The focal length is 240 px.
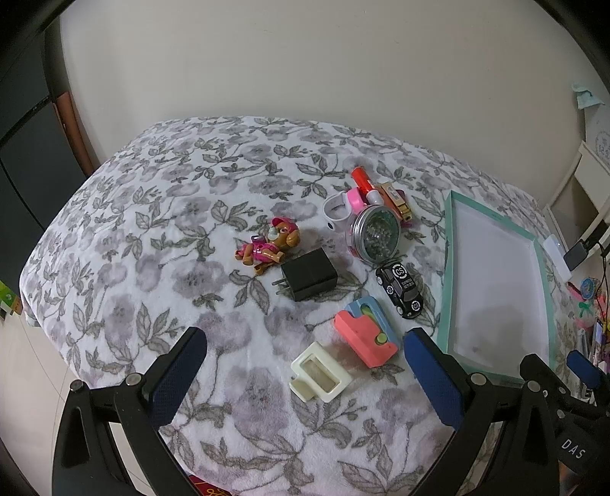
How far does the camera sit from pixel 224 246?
0.949 ft

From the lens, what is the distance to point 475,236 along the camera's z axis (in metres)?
0.308

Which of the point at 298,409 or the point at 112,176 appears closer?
the point at 298,409

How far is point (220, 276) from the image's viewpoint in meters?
0.265

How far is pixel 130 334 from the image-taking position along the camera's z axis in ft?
0.705

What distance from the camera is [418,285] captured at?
0.857 ft

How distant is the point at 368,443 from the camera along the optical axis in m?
0.165

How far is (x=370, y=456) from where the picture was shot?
15.7 cm

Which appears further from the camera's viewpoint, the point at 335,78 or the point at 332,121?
the point at 332,121

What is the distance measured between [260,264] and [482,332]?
0.291 metres

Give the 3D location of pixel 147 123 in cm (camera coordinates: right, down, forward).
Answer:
(-60.6, -53.7, 63.8)

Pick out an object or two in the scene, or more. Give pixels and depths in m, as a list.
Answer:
- teal tray [450,267]: 0.249 m

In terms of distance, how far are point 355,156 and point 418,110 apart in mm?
231

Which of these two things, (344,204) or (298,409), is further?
(344,204)

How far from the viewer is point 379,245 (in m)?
0.258

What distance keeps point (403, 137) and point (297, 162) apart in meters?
0.299

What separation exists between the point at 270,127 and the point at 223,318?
457 mm

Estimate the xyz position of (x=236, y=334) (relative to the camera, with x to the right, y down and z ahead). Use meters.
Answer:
(-0.069, 0.074, 0.226)
